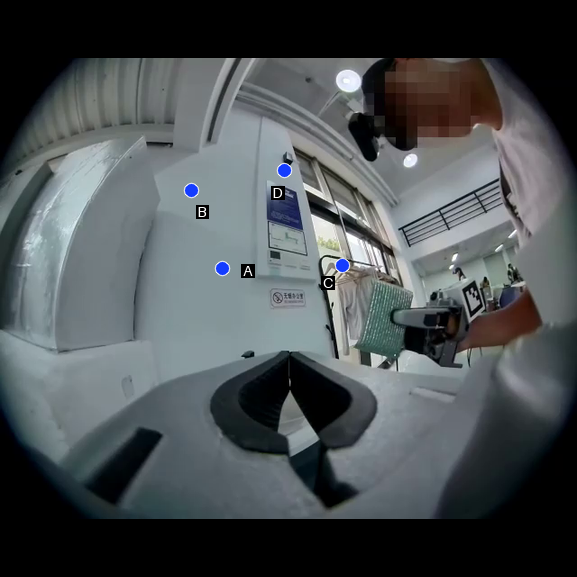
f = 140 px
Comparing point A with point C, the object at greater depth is point C.
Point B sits 649 mm from the camera.
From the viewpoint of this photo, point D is 1175 mm away.
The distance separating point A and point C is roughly 891 mm.
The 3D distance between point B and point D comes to 977 mm.
